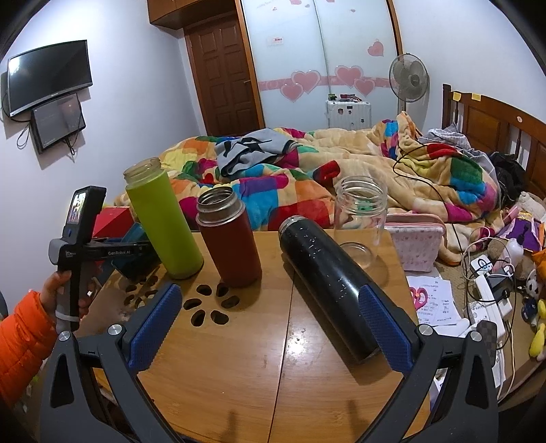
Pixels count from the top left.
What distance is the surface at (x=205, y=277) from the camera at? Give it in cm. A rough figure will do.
About 31 cm from the camera.

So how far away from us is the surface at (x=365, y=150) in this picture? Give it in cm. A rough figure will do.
Depth: 81 cm.

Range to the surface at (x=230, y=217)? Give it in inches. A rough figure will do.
Roughly 9 in from the viewpoint.

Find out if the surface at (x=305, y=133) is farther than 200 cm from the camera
no

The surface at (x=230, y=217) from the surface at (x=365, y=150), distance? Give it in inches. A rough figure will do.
Estimated: 32 in.

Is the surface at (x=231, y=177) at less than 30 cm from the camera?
no

